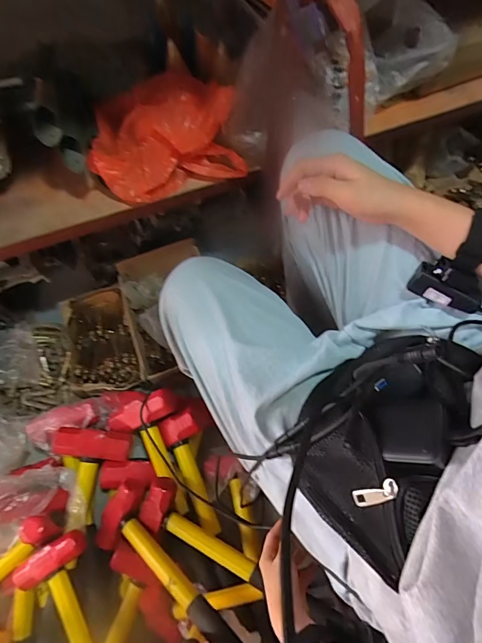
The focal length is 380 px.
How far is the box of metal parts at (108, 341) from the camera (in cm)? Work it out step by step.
Opposite edges: (90, 292), (109, 390)
Physical size ≈ 22.5 cm
Size in the image = √((109 − 90)² + (390 − 292)²) = 100 px
Depth = focal length × physical size ÷ size in the image = 380 × 22.5 ÷ 100 = 85.5 cm
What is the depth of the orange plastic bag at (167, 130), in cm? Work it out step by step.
Opposite edges: (87, 164), (246, 164)
Physical size ≈ 26.7 cm
Size in the image = 246 − 87 = 159 px
Depth = focal length × physical size ÷ size in the image = 380 × 26.7 ÷ 159 = 63.8 cm
